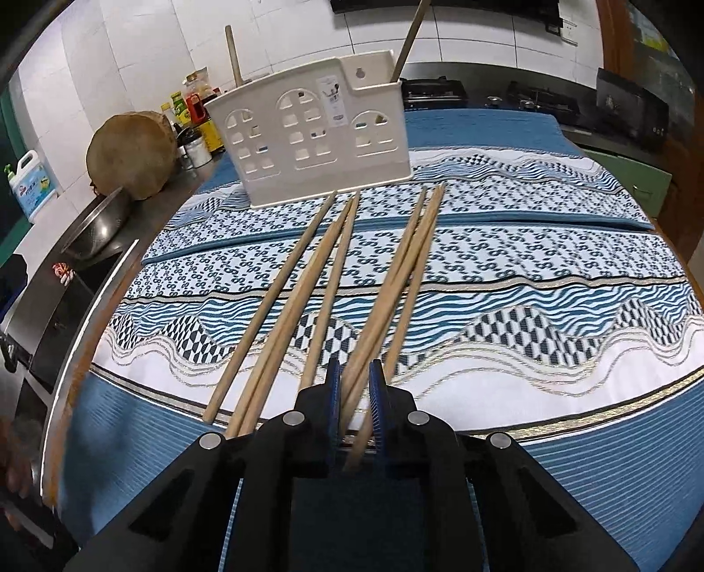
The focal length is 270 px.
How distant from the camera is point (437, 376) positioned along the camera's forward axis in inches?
5.48

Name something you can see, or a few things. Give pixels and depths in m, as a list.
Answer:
- blue patterned cloth [550,272]: 0.160 m
- cream utensil holder [307,132]: 0.222 m

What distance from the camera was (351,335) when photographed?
16.7 centimetres

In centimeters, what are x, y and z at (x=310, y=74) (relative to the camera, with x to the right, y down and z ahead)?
(-3.5, -19.5, 17.3)

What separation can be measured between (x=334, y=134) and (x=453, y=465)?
264mm

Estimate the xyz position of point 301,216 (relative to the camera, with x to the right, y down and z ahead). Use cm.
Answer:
(-4.9, -8.3, 25.9)

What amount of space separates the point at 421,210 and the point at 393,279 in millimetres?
86

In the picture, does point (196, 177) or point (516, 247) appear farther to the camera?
point (196, 177)

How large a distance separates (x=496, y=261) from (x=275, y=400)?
176 millimetres

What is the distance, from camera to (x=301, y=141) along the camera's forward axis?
0.23 meters

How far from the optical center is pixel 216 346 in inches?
7.24

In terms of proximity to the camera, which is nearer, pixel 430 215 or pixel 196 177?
pixel 430 215

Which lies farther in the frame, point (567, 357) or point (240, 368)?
point (240, 368)

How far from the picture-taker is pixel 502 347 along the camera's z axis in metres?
0.14

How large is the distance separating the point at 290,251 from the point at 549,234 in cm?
22.8

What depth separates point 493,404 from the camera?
121 millimetres

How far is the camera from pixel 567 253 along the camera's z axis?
0.545ft

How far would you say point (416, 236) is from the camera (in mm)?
203
